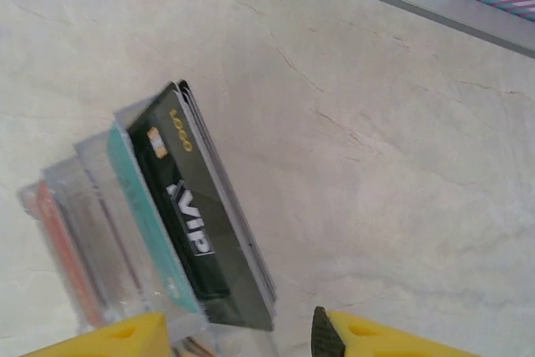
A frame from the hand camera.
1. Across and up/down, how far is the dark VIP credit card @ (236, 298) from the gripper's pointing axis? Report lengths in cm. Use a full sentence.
The sideways and vertical offset from the gripper's axis to the dark VIP credit card @ (236, 298) is 0.1 centimeters left and 2.3 centimeters down.
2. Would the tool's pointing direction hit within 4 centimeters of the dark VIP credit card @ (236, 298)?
yes
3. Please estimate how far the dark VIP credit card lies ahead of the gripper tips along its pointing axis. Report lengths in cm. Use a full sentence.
The along-axis distance from the fingertips to the dark VIP credit card works out to 3.7 centimeters.
